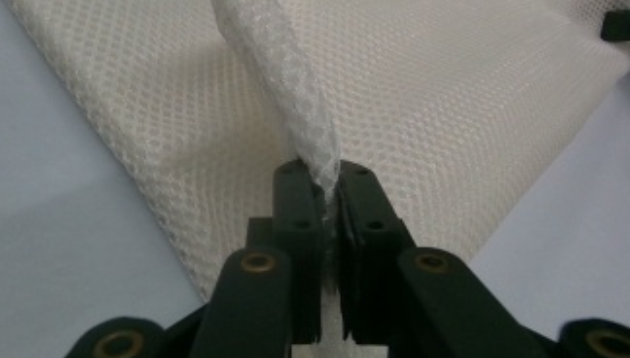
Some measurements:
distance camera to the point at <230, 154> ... 6 inches
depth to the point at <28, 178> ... 5 inches
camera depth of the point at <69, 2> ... 6 inches
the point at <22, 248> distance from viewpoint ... 4 inches
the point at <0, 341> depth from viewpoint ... 4 inches
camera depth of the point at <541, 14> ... 13 inches
